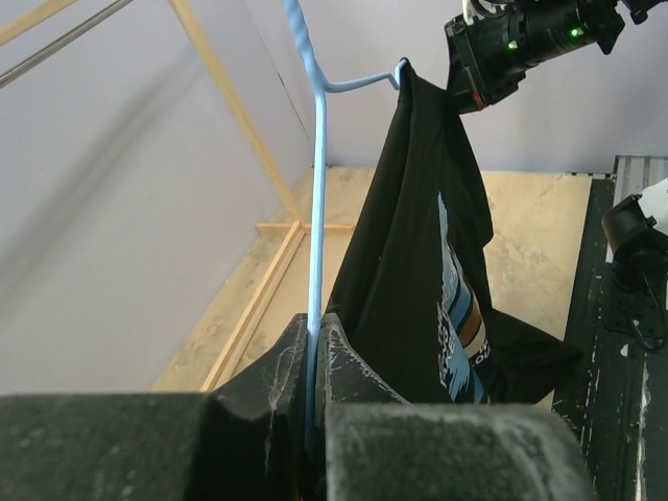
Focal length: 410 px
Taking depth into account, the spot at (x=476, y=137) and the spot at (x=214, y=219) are 617 millimeters apart.
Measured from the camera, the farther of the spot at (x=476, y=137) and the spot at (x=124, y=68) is the spot at (x=476, y=137).
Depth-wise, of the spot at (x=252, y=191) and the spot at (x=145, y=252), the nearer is the spot at (x=145, y=252).
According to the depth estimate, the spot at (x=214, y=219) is 920 millimeters from the camera.
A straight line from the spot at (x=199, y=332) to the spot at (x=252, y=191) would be 357 millimeters long.
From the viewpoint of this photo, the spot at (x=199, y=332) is 879 millimeters away.
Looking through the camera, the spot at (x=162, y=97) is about 781 millimeters away.
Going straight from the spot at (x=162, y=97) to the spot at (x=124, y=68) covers 81 millimeters.
